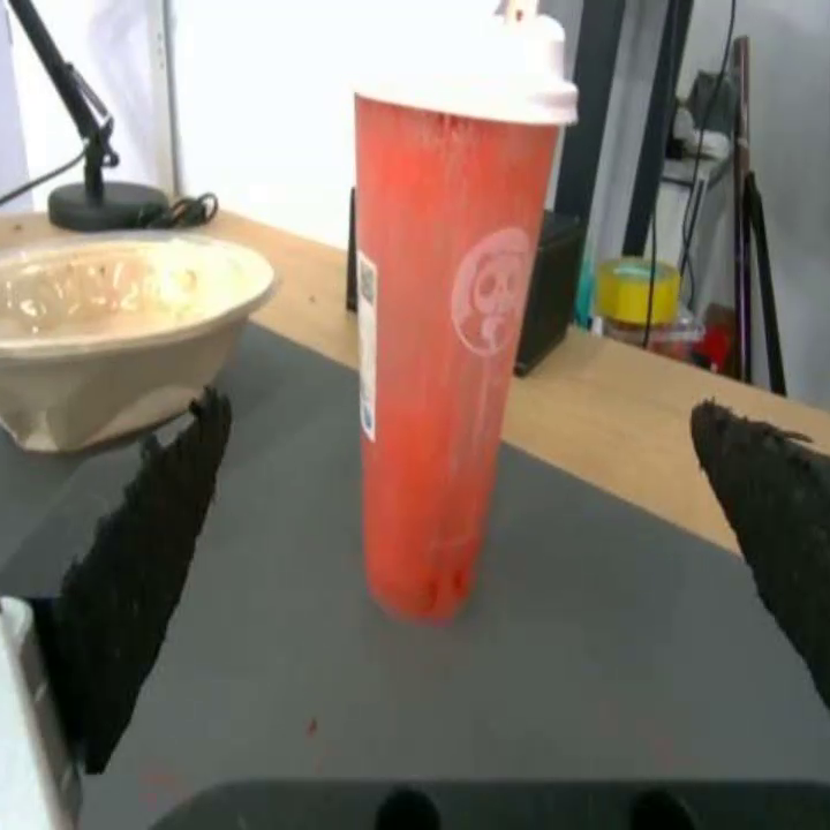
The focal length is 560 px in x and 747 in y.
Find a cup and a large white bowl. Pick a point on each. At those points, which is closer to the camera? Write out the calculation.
Cup: at (459, 134), depth ≈ 18.4 cm
Large white bowl: at (90, 303), depth ≈ 39.5 cm
Comparison: 18.4 < 39.5
Closer to the camera: cup
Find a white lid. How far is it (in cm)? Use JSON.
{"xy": [470, 61], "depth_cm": 18.1}
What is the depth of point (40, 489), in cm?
32.7
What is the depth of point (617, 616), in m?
0.29
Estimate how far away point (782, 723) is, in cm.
25.2
